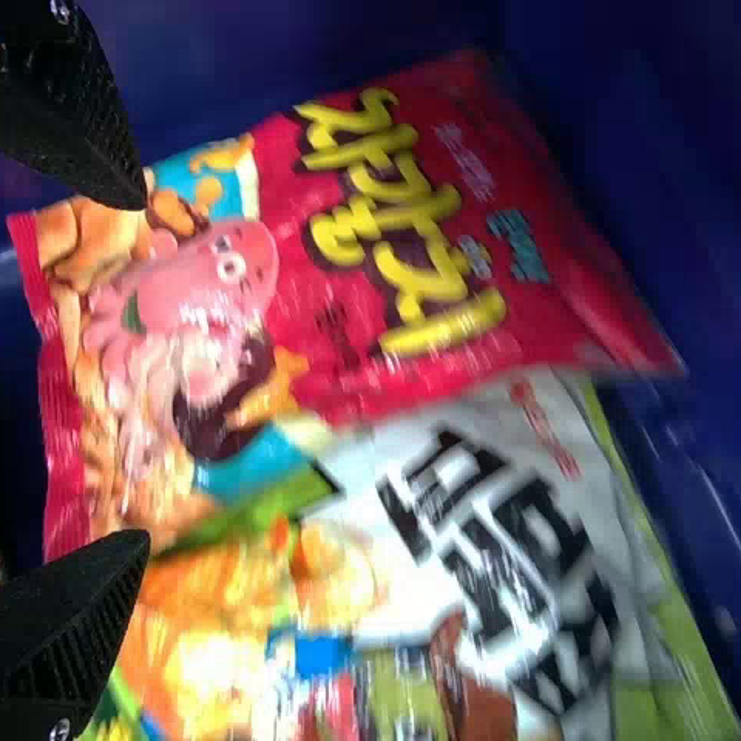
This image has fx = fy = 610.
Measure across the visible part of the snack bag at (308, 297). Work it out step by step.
Physical span: about 21.8 cm
Endpoints: (42, 388), (574, 208)
Span in the image = sqrt((574 - 42)^2 + (388 - 208)^2) = 562 px
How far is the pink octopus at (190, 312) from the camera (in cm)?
21.9
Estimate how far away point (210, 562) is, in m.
0.22
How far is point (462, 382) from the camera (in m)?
0.20
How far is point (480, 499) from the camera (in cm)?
21.7
